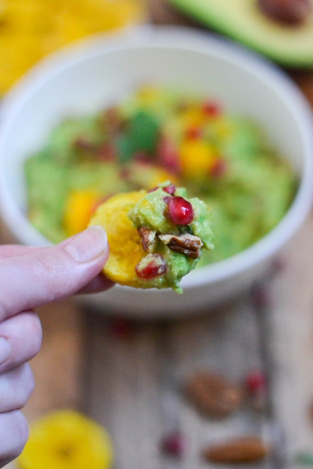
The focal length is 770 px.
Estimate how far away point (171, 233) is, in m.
0.230
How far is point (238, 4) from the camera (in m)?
0.438
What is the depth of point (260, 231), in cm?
33.7
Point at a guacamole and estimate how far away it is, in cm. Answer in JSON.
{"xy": [158, 159], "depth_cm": 35.6}
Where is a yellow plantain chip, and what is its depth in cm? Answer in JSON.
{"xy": [121, 237], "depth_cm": 24.8}
